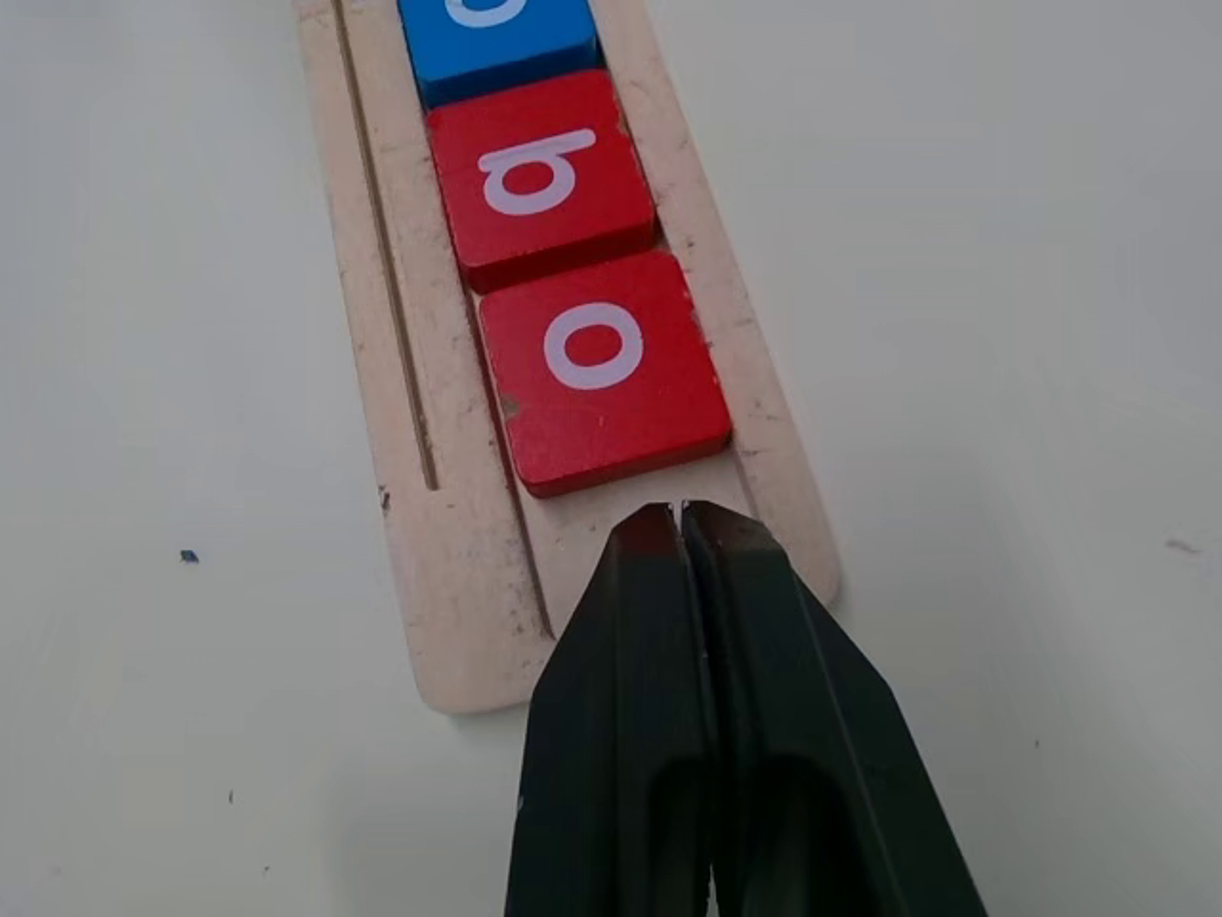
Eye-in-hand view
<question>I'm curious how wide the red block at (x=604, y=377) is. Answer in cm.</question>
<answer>3.4 centimetres</answer>
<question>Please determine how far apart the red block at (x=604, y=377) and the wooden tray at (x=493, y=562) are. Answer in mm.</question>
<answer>34 millimetres</answer>
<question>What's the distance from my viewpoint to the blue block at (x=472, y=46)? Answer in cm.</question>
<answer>14.2 centimetres</answer>
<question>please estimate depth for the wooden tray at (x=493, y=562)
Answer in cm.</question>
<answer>11.8 centimetres</answer>
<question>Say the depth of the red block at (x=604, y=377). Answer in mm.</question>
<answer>120 millimetres</answer>
